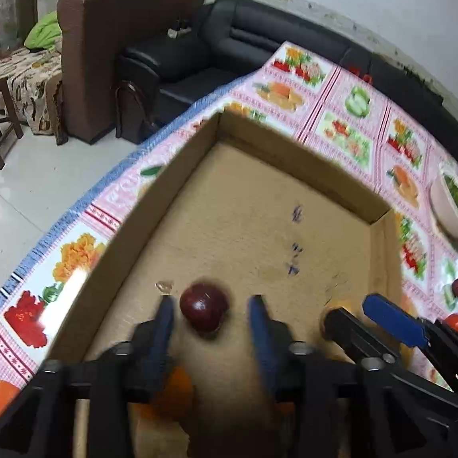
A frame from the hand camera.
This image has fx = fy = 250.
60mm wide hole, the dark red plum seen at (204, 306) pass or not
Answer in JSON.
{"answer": true}
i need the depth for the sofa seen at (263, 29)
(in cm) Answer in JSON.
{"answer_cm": 95.9}
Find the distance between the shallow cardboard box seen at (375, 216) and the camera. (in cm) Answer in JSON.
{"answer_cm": 21.8}
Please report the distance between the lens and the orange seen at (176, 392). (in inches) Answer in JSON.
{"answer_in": 4.2}
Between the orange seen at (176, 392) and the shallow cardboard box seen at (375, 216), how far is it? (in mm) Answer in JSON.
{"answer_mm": 244}
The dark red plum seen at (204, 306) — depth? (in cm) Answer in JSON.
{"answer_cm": 12.1}
